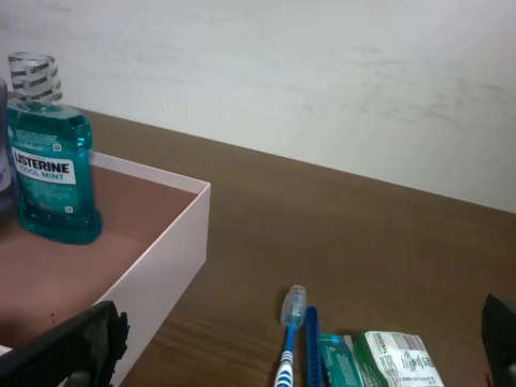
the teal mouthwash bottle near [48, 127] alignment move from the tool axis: left by 19.8cm, up by 0.2cm
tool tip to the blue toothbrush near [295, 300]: 22.4cm
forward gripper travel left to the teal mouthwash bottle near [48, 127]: 20.8cm
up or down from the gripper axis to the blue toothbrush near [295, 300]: down
